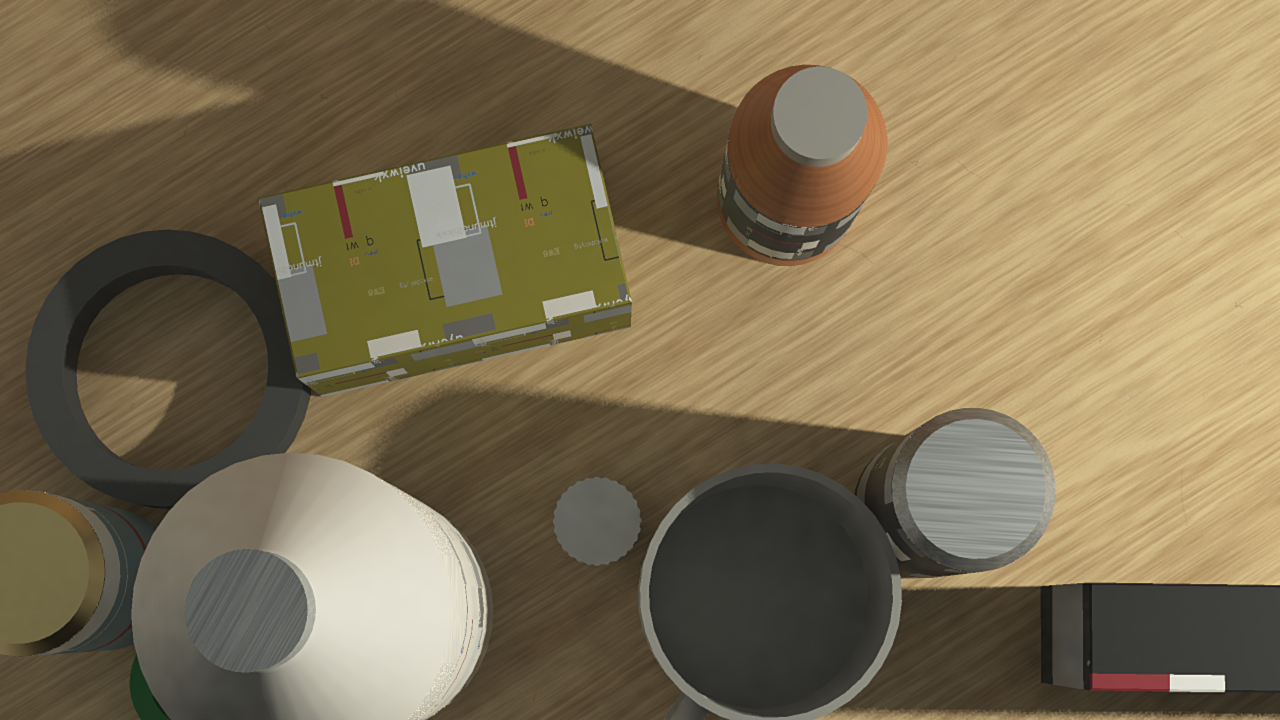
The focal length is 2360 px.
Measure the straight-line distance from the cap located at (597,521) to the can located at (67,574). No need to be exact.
~0.21 meters.
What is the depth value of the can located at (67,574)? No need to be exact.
~0.75 meters.
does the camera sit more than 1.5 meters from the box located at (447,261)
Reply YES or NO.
NO.
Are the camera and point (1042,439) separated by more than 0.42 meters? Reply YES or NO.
YES.
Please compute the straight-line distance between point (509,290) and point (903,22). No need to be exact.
~0.20 meters.
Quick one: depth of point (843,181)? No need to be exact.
~0.78 meters.
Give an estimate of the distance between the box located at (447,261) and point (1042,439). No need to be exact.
~0.24 meters.
